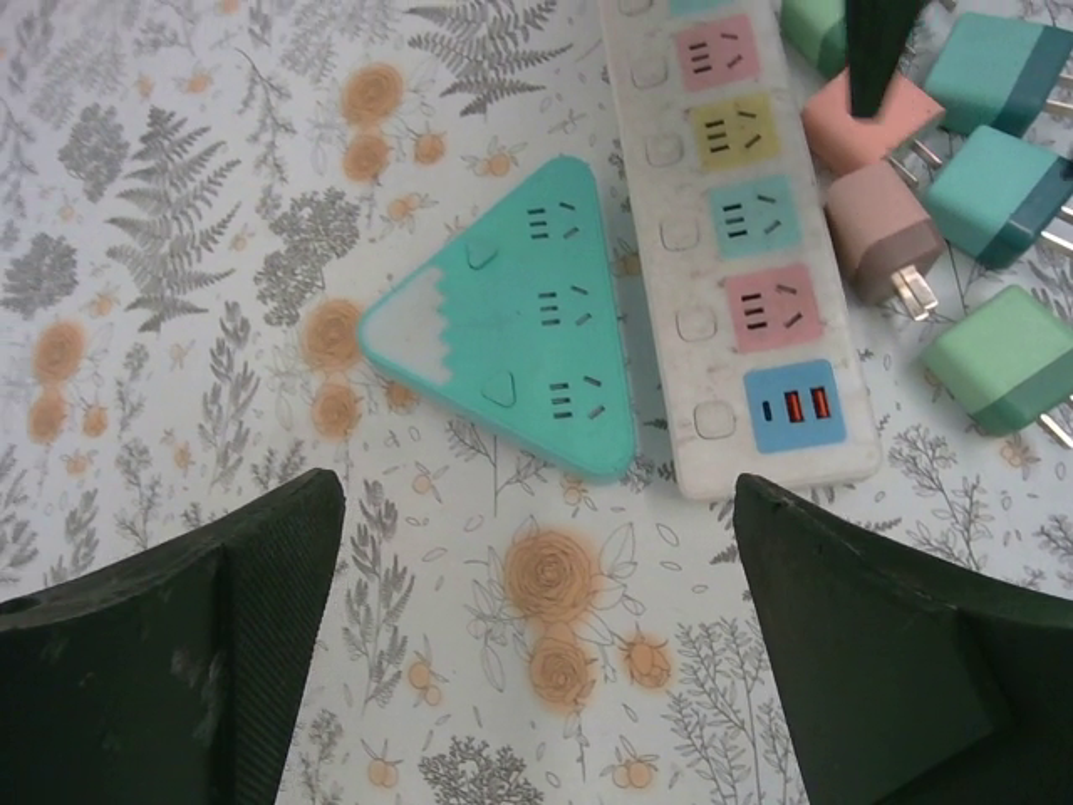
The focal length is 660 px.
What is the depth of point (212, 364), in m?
0.375
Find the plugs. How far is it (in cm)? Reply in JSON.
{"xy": [884, 227], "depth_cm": 25.4}
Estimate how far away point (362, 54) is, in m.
0.392
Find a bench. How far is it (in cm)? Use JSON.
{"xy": [168, 168], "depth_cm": 41.5}
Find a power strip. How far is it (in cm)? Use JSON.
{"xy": [671, 252], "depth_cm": 28.6}
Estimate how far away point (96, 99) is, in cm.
44.4
